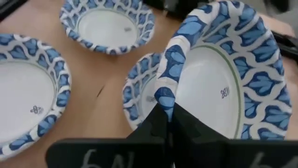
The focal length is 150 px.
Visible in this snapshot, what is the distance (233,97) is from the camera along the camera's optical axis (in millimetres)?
178

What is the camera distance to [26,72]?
0.247m

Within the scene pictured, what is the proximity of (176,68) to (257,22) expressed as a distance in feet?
0.353

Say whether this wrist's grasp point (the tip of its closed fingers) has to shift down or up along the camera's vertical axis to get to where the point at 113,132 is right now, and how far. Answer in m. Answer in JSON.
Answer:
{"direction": "down", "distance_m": 0.059}

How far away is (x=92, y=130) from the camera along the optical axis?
235mm

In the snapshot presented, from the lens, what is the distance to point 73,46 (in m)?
0.305

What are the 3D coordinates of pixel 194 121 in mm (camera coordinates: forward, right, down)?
(73, 22, 18)

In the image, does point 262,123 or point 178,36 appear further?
point 262,123

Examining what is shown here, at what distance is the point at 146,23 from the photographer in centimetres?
33.9

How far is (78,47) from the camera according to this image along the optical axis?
1.007 ft

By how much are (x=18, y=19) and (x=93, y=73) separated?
19.8cm

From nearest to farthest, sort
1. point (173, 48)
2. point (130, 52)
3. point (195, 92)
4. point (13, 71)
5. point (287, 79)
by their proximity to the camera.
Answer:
point (173, 48)
point (195, 92)
point (13, 71)
point (130, 52)
point (287, 79)

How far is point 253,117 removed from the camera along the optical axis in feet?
0.559

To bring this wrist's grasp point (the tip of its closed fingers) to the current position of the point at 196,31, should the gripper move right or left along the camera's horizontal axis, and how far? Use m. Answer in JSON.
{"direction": "right", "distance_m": 0.023}

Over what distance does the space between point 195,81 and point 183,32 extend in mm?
67

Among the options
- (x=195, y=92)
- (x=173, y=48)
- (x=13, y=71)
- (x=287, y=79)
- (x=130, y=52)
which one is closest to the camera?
(x=173, y=48)

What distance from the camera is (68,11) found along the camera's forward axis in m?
0.290

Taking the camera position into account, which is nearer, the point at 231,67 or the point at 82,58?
the point at 231,67

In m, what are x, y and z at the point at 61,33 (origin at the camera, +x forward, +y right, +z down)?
(0.314, -0.183, -0.106)

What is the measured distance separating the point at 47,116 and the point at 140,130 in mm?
177

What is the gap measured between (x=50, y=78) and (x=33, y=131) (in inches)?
3.98

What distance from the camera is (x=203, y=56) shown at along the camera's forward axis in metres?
0.159

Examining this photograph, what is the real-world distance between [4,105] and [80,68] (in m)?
0.122

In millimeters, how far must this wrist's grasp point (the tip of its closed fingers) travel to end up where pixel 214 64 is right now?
93

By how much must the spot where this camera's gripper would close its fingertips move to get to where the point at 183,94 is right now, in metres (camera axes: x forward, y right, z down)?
(0.040, 0.024, -0.008)

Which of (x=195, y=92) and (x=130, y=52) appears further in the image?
(x=130, y=52)

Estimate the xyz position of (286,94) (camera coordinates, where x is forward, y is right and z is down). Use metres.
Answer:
(0.157, 0.146, 0.012)
